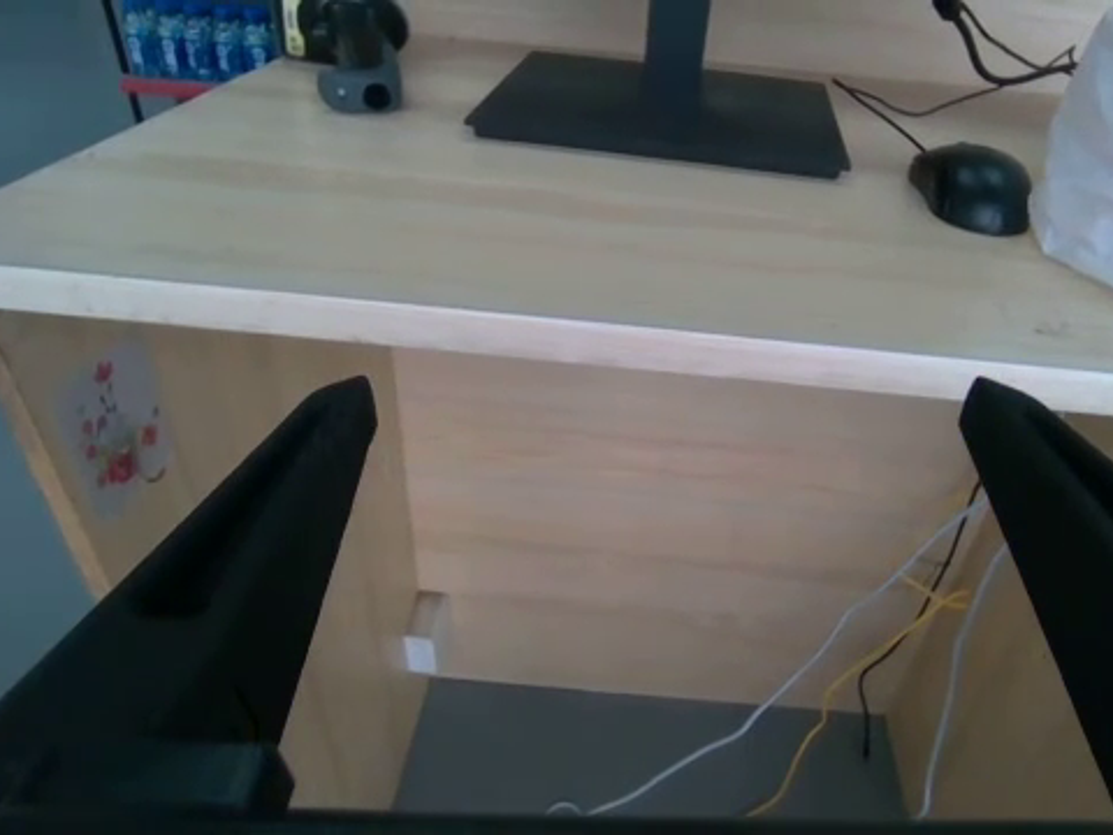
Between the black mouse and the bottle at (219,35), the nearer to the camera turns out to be the black mouse.
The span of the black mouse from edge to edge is 6 centimetres.
